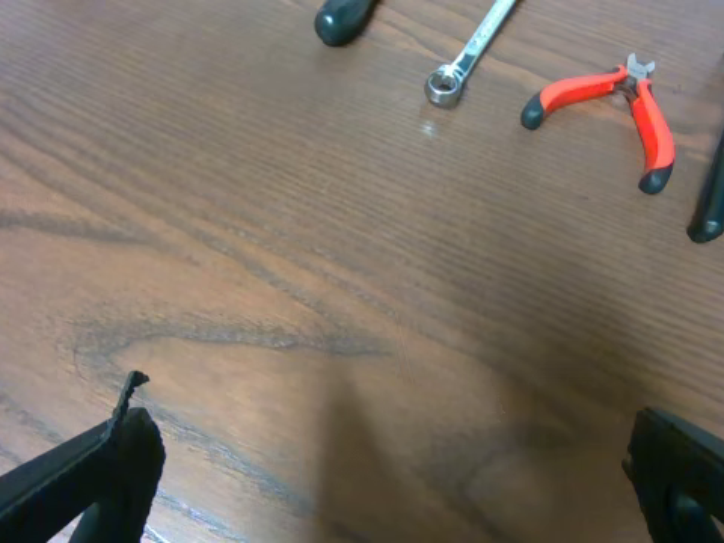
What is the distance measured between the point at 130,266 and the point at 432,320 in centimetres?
12.8

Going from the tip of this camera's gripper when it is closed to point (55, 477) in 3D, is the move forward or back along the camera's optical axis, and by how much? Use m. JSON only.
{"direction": "back", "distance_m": 0.024}

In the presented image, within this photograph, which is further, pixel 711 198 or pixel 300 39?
pixel 300 39

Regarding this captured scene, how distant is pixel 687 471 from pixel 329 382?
0.132 meters

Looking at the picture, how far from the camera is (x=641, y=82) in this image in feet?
0.896

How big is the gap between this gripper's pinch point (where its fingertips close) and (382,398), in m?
0.094

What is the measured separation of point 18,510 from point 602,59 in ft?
1.131

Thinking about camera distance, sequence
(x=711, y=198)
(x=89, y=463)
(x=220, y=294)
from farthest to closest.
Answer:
(x=711, y=198)
(x=220, y=294)
(x=89, y=463)

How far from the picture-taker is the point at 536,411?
0.188 m

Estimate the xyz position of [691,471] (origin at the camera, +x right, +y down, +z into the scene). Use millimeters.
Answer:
(51, 31, 73)

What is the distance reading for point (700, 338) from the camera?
8.14 inches

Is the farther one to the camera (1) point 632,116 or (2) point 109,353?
(1) point 632,116

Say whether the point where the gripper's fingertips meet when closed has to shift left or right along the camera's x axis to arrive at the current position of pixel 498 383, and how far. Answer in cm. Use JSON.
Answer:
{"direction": "right", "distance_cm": 4.9}

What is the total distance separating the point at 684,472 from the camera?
0.243 feet

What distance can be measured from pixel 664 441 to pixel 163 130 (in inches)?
9.59

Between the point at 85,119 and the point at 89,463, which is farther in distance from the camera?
the point at 85,119

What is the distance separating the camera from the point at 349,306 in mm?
205

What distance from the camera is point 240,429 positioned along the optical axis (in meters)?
0.180

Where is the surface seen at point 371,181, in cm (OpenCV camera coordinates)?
(0.5, -4.4, 23.8)

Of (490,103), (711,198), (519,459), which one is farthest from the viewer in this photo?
(490,103)

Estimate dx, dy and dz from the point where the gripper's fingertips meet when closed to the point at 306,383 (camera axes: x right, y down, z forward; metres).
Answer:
(-0.026, 0.008, 0.094)

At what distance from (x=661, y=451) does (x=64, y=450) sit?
97 millimetres

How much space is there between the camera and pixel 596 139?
0.262 meters

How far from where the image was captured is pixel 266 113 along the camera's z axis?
256 mm

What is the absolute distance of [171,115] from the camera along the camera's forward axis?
251 millimetres

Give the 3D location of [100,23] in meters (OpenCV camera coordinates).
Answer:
(-0.147, -0.140, 0.282)
